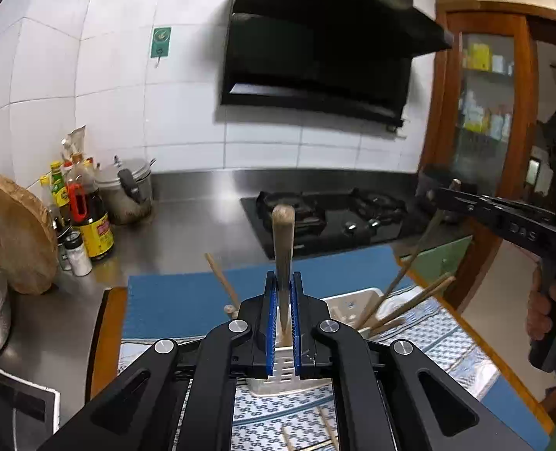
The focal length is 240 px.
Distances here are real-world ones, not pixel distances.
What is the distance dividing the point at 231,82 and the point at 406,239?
0.869 meters

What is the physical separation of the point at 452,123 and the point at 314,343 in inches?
60.23

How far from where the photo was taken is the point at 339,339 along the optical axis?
0.233 feet

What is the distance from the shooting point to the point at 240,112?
866 millimetres

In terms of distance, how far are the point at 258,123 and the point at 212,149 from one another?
0.214 metres

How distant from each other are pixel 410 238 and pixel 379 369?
88.6 centimetres

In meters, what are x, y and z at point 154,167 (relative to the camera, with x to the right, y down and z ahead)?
(-0.498, -0.231, 0.855)

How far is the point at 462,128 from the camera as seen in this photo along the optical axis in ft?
3.265

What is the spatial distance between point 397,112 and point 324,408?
124.1 cm

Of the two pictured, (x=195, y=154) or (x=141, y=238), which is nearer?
(x=141, y=238)

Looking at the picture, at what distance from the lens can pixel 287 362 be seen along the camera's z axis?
0.810 feet

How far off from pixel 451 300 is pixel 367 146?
41.71 inches

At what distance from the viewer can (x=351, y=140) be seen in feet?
3.548

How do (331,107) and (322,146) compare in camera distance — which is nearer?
(331,107)

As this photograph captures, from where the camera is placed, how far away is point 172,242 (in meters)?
0.662

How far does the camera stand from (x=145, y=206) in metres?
0.747

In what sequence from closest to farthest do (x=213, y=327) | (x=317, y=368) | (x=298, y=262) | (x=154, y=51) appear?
(x=317, y=368), (x=213, y=327), (x=298, y=262), (x=154, y=51)

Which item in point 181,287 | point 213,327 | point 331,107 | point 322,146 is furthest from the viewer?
point 322,146

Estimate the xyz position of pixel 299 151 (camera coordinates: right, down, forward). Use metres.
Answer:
(0.097, -0.331, 1.028)

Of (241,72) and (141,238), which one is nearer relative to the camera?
(141,238)

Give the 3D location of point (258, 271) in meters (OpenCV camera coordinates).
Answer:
(-0.045, 0.105, 0.536)

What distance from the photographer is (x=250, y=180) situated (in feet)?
3.263

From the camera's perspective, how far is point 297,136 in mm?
992
